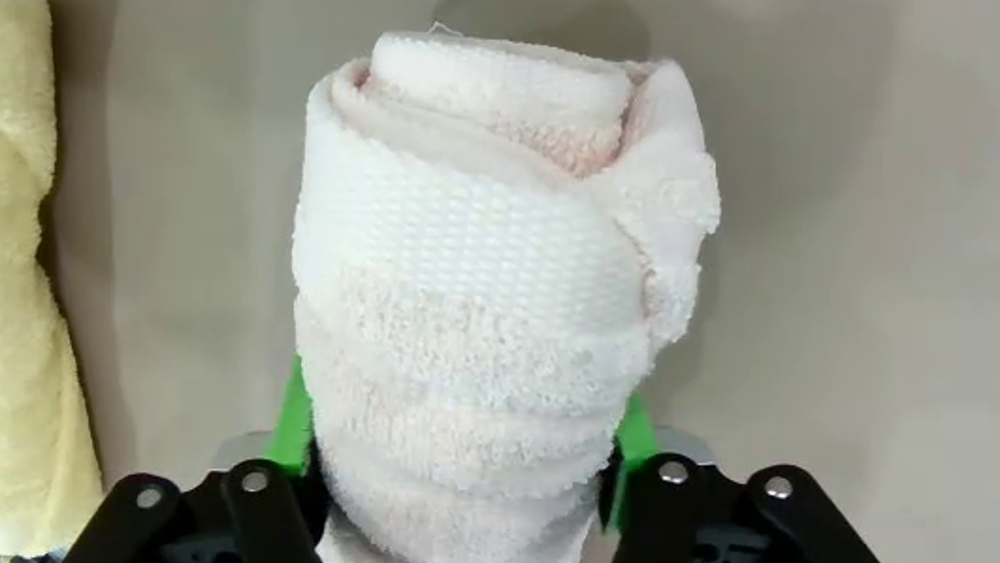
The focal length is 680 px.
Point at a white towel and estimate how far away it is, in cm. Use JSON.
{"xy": [505, 217], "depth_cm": 9.0}
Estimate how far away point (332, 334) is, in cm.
10.3
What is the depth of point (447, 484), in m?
0.102
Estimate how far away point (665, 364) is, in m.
0.163
